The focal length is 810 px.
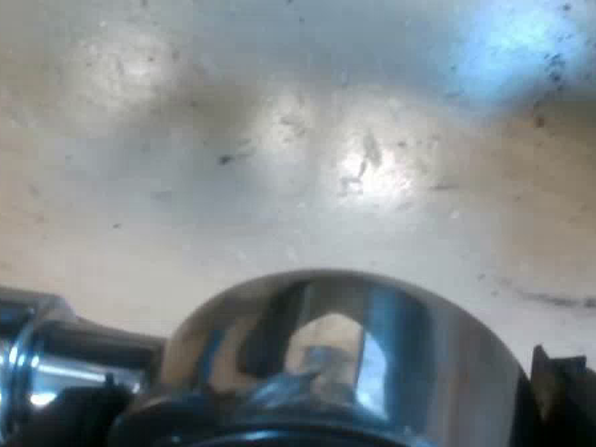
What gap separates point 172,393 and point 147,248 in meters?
0.207

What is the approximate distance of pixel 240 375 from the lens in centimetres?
9.2

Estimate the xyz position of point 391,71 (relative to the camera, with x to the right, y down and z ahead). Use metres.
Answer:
(0.028, -0.045, 0.245)

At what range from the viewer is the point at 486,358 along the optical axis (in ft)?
0.337

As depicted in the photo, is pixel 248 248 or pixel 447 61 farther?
pixel 248 248

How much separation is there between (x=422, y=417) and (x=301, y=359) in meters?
0.015

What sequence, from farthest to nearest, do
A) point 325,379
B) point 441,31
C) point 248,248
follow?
point 248,248, point 441,31, point 325,379

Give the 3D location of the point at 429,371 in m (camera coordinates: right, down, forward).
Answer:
(0.015, 0.017, 0.094)

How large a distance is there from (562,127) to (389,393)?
0.162 metres

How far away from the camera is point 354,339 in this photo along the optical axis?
9.6cm

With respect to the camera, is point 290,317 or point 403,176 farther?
point 403,176

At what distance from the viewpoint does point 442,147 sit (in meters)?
0.245

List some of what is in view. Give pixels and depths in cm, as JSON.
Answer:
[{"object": "holder", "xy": [326, 349], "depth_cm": 9.4}]

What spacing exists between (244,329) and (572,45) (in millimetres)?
160

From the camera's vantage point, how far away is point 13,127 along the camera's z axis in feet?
0.994

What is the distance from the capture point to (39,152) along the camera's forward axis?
0.990ft

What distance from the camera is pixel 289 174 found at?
0.266 meters

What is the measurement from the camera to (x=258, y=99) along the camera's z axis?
0.863 ft
